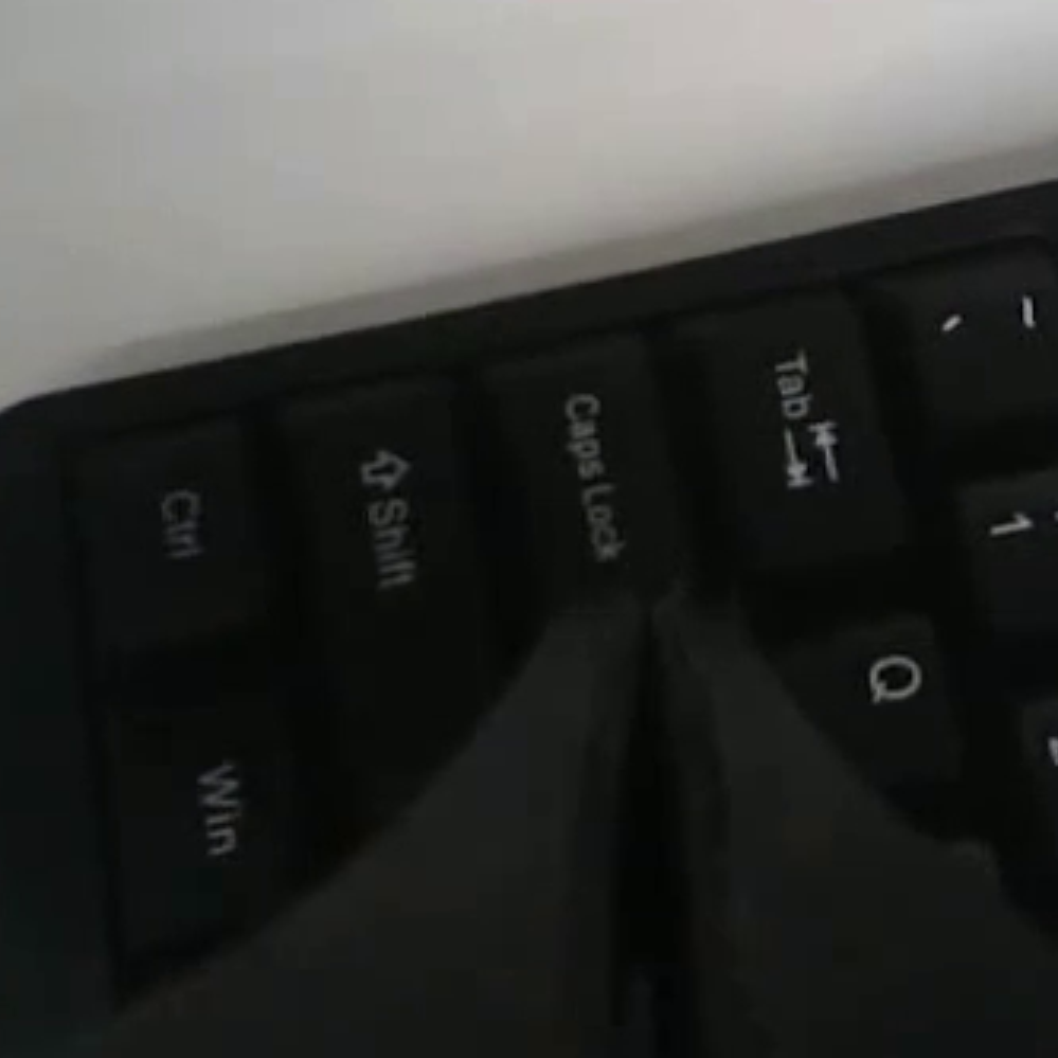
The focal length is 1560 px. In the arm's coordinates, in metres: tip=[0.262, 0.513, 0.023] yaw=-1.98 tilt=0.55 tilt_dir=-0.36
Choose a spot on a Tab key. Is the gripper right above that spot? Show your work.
Tab key: at (799, 420)
Going straight down, the gripper lands at: (644, 760)
Gap right in the picture ≈ 0.013 m
Gap up in the picture ≈ 0.031 m
Picture right, in the arm's axes = (cos(yaw), sin(yaw)) = (cos(-1.98), sin(-1.98)) = (-0.398, -0.917)
Picture up, in the arm's axes = (-sin(yaw), cos(yaw)) = (0.917, -0.398)
Move = gap right × picture right + gap up × picture up = 0.013 × (-0.398, -0.917) + 0.031 × (0.917, -0.398) = (0.023, -0.024) m
Target = tip + move = (0.262, 0.513) + (0.023, -0.024) = (0.285, 0.489) m
Length of the move = √(0.023² + (-0.024)²) = 0.033 m
Lined up (within 0.02 m)? 0.033 ≥ 0.02, so no
